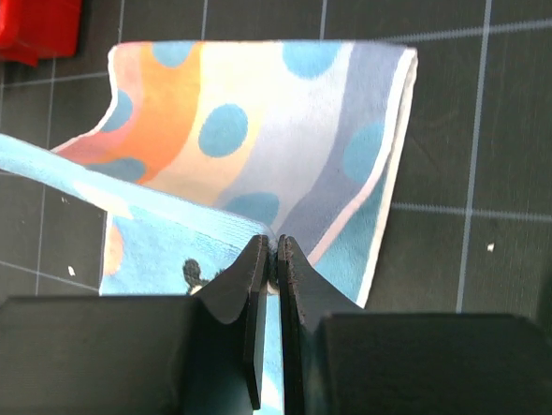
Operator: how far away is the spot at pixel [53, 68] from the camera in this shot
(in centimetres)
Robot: 40.6 centimetres.
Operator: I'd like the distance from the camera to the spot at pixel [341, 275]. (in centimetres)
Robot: 24.3 centimetres.
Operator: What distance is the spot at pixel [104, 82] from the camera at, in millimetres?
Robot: 367 millimetres.
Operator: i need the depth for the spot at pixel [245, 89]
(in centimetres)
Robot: 27.7 centimetres.
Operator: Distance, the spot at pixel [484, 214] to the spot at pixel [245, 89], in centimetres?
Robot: 18.4 centimetres.
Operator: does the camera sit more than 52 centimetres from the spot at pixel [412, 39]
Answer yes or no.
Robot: No.
